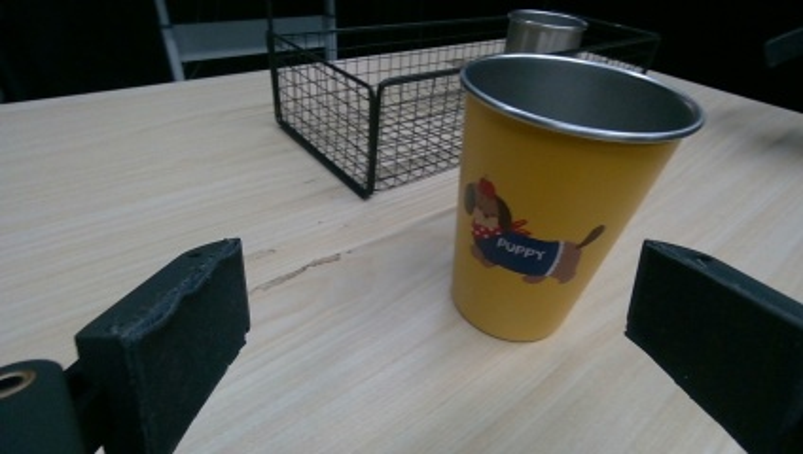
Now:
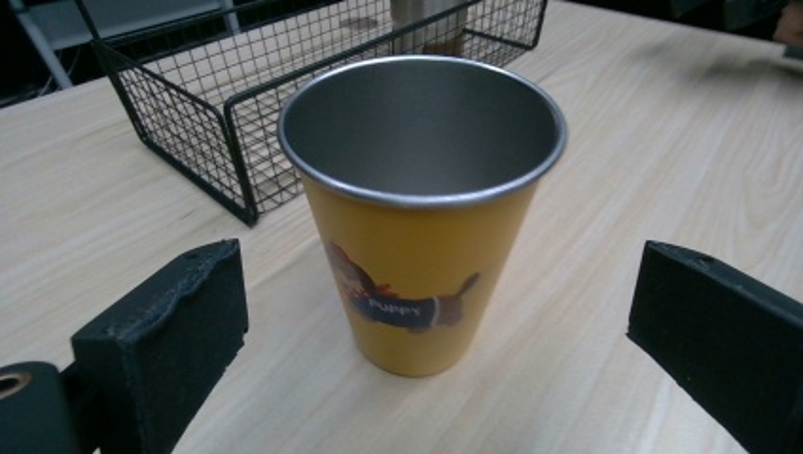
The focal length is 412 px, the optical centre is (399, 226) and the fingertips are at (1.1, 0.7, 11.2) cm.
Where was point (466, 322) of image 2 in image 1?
[573, 285]
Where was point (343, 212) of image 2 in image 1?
[503, 142]
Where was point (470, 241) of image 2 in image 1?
[605, 187]
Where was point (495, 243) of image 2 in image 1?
[624, 197]
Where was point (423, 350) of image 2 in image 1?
[522, 311]
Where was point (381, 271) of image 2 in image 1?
[523, 205]
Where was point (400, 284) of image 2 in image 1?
[535, 222]
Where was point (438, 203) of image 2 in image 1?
[588, 132]
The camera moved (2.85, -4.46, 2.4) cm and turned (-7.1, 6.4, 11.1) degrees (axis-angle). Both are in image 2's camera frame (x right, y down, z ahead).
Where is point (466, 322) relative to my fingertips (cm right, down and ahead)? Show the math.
In image 1: (573, 285)
Lens distortion: small
Corrected for the turn = (573, 285) rotated by (7.1, -6.4, -11.1) degrees = (523, 204)
Parallax in y = 204 − 322 = -118 px
Pixels from centre = 204 − 226 = -22 px
Depth = (focal length × move down − pixels from centre × move ahead) ÷ parallax = (412 × (-4.46) − (-22) × 2.4) ÷ (-118) = (-1837.52 − (-52.8)) ÷ (-118) = -1784.72 ÷ (-118) = 15.1 cm
Right of the camera = (x − centre x) × depth ÷ focal length = (466 − 399) × 15.1 ÷ 412 = 2.5 cm
Down from the camera = (y − centre y) × depth ÷ focal length = (322 − 226) × 15.1 ÷ 412 = 3.5 cm
From the fingertips = (right, down, depth) − fingertips = (2.5, 3.5, 15.1) − (1.1, 0.7, 11.2) = (1.4, 2.8, 3.9) cm
Between the fingers? no
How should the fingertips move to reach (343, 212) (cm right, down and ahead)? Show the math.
In image 1: (503, 142)
Lens distortion: small
Corrected for the turn = (503, 142) rotated by (7.1, -6.4, -11.1) degrees = (435, 75)
Parallax in y = 75 − 212 = -137 px
Pixels from centre = 75 − 226 = -151 px
Depth = (focal length × move down − pixels from centre × move ahead) ÷ parallax = (412 × (-4.46) − (-151) × 2.4) ÷ (-137) = (-1837.52 − (-362.4)) ÷ (-137) = -1475.12 ÷ (-137) = 10.8 cm
Right of the camera = (x − centre x) × depth ÷ focal length = (343 − 399) × 10.8 ÷ 412 = -1.5 cm
Down from the camera = (y − centre y) × depth ÷ focal length = (212 − 226) × 10.8 ÷ 412 = -0.4 cm
From the fingertips = (right, down, depth) − fingertips = (-1.5, -0.4, 10.8) − (1.1, 0.7, 11.2) = (-2.6, -1.1, -0.4) cm
Between the fingers? maybe
